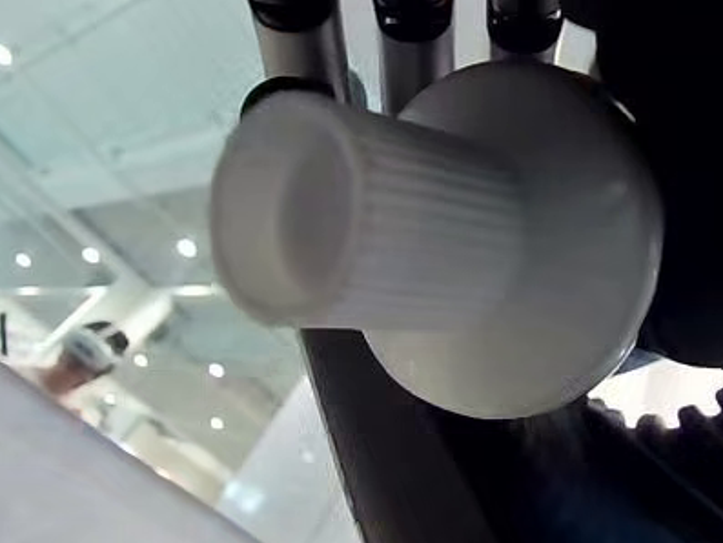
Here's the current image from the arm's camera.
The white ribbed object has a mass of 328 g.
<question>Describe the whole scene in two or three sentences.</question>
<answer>A white object with a ribbed, hollow cylinder and a wide round base fills much of the view, next to dark and metallic parts at the top and right. Behind it, at a tilt, is a pale ceiling dotted with small bright lights. A blurry person wearing a white and dark hat is partly visible at the lower left.</answer>
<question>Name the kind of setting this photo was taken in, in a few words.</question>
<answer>A bright indoor space with ceiling lights</answer>
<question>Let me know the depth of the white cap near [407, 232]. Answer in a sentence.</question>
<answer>It's about 5.4 centimetres away.</answer>
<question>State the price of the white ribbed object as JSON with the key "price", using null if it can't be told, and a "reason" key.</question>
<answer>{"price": null, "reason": "The photo doesn't show what the object costs."}</answer>
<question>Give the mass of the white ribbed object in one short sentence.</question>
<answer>The white ribbed object has a mass of 328 g.</answer>
